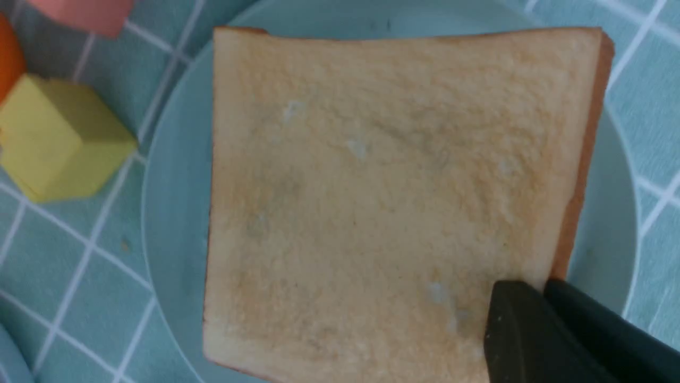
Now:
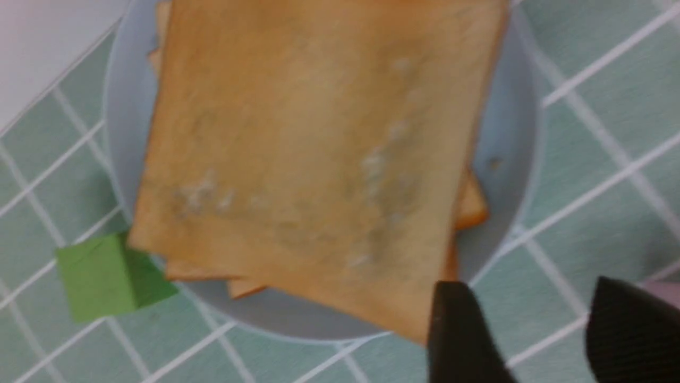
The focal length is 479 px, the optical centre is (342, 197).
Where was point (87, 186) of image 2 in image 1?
out of view
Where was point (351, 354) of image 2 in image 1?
out of view
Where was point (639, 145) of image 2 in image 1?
[112, 362]
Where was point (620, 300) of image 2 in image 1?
on the gripper
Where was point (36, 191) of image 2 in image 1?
out of view
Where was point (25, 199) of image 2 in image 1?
out of view
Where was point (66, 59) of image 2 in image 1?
out of view
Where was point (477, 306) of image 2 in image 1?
on the gripper
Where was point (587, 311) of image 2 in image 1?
on the gripper
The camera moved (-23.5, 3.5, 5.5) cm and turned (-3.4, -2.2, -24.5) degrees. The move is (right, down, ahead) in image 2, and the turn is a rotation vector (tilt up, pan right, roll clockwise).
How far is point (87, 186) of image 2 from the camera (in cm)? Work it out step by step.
In image 1: out of view, so can't triangulate
Depth ≈ 24.8 cm
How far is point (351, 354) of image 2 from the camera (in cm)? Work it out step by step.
In image 1: out of view, so can't triangulate
Depth ≈ 21.6 cm
